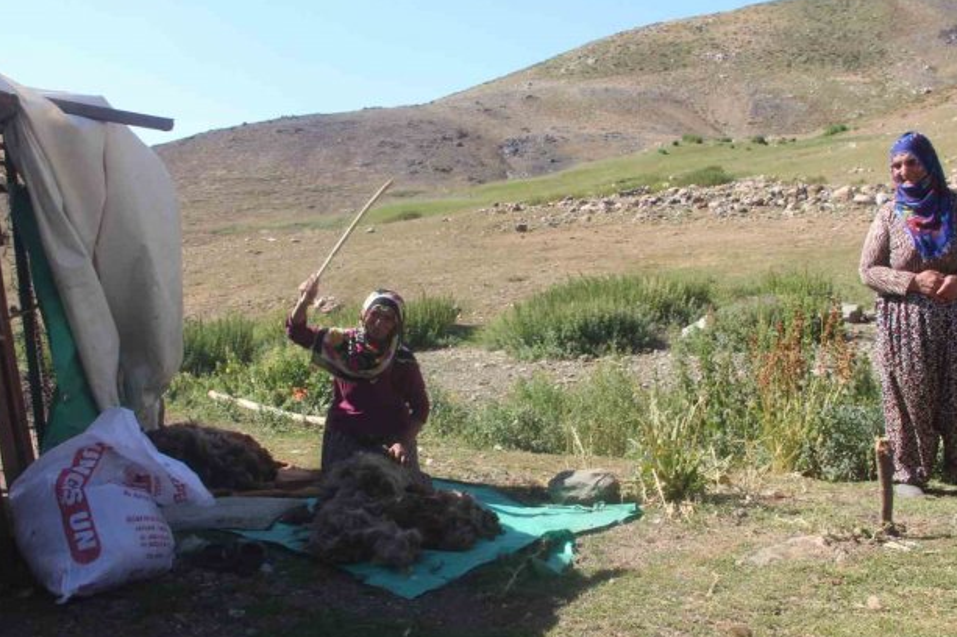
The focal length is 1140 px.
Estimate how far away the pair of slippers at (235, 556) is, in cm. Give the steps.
Endpoints: (195, 556), (266, 559)
True size ≈ 27.9 cm
Size in pixels = √((266 − 195)² + (559 − 556)²) = 71 px
Depth = focal length × true size / size in pixels = 1140 × 27.9 / 71 = 448.0 cm
